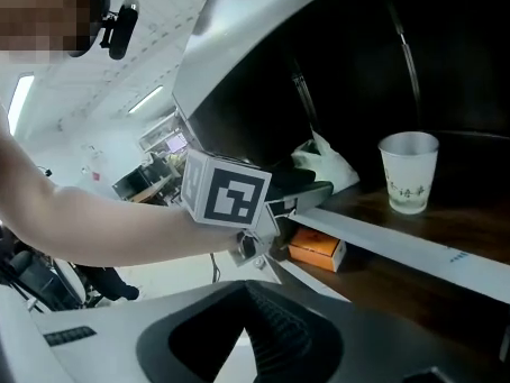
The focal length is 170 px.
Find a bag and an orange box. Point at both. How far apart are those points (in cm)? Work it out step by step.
Bag: at (329, 165), depth ≈ 25.3 cm
Orange box: at (317, 247), depth ≈ 42.3 cm
Offset in the image plane ≈ 19.8 cm
Depth offset = 42.3 − 25.3 = 17.0 cm
Distance = √(offset in the image plane² + depth offset²) = √(19.8² + 17.0²) = 26.1 cm
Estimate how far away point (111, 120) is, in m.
3.38
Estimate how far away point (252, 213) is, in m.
0.17
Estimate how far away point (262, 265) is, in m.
0.89
